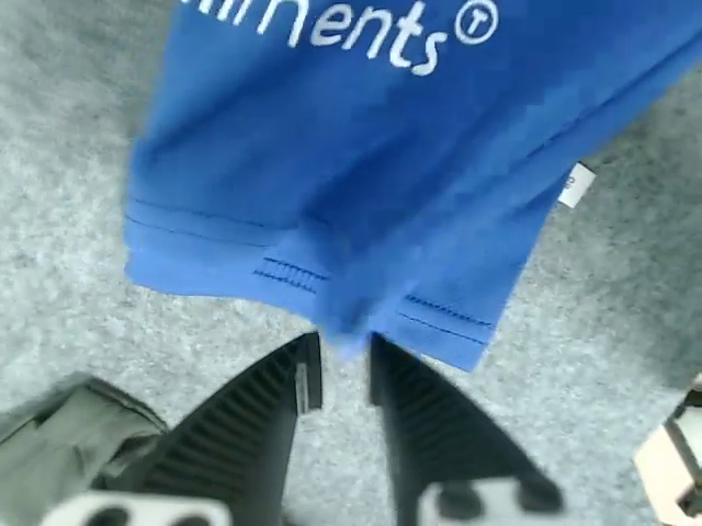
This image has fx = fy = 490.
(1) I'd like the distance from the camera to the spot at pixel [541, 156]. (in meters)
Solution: Its depth is about 0.167 meters.
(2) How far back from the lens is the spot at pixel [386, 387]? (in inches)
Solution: Approximately 4.3 inches.
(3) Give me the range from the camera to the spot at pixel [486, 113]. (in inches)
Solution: 6.4 inches from the camera.
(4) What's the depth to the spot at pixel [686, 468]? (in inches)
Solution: About 9.2 inches from the camera.
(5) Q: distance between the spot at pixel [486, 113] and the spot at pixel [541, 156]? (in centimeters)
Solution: roughly 2.4 centimeters
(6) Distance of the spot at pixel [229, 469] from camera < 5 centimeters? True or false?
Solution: false
